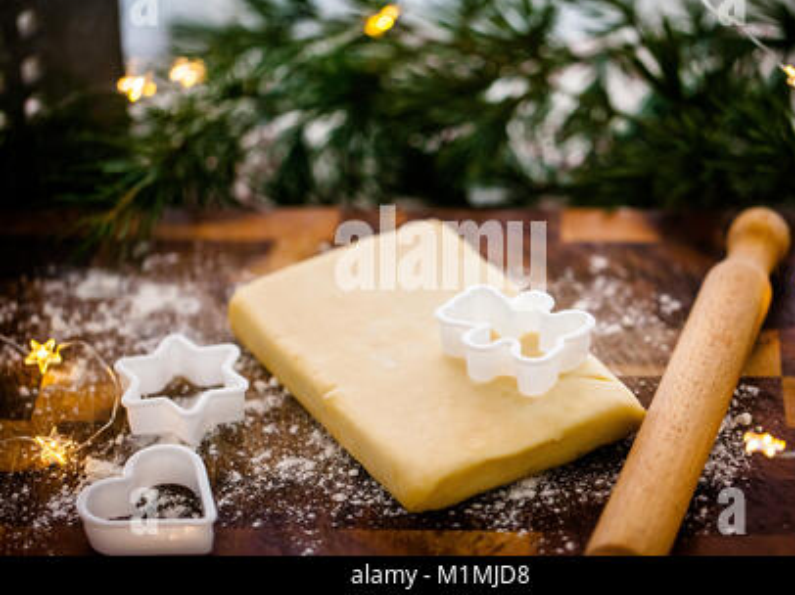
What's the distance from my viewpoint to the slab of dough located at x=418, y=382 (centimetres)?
about 74.0 cm
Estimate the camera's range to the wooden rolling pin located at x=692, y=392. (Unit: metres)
about 0.720 m
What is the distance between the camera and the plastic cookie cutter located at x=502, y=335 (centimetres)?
about 76.5 cm
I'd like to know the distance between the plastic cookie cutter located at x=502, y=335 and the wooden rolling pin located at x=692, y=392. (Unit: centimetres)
about 9.8 cm
